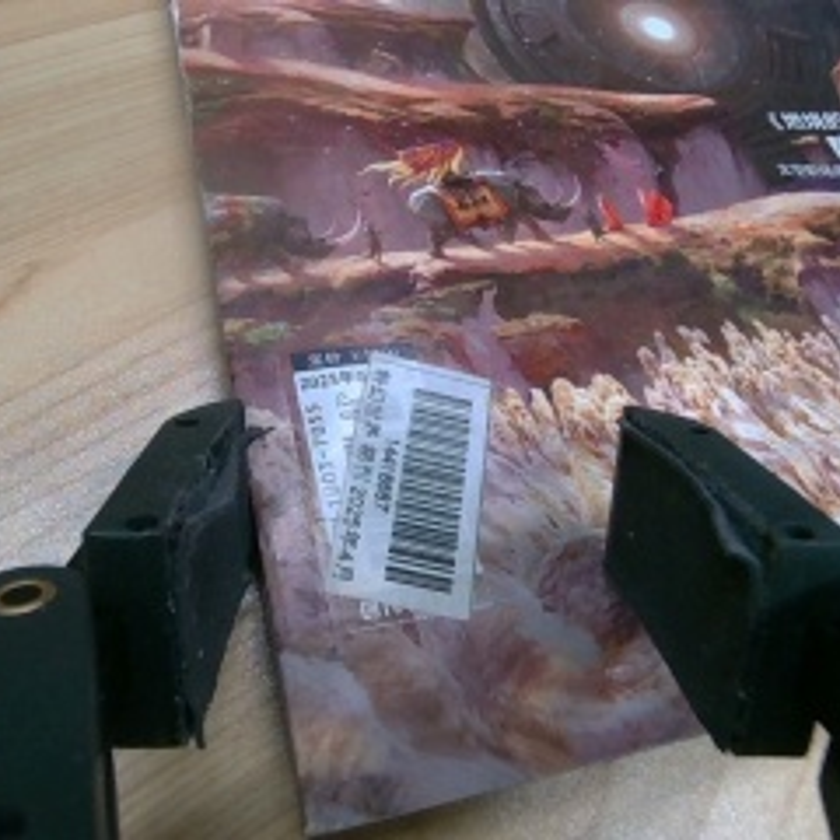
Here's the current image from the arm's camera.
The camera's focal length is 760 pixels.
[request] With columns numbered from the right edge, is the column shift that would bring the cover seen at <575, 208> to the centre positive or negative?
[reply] positive
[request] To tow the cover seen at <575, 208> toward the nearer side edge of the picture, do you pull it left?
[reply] no
